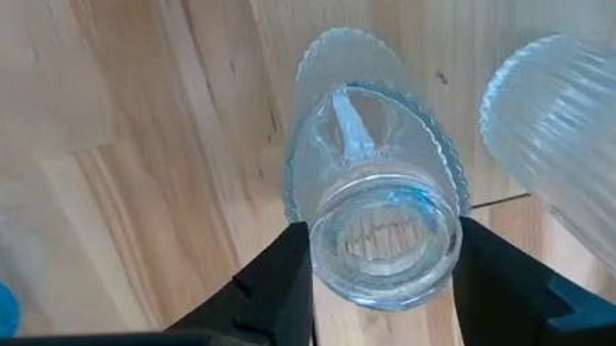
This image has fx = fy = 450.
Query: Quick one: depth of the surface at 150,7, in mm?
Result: 195 millimeters
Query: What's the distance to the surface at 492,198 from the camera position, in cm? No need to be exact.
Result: 20 centimeters
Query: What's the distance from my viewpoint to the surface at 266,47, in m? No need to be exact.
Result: 0.16 meters
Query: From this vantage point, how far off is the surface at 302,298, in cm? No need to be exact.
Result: 8 centimeters
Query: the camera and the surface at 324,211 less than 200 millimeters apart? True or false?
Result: True
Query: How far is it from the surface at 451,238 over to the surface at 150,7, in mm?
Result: 163 millimeters
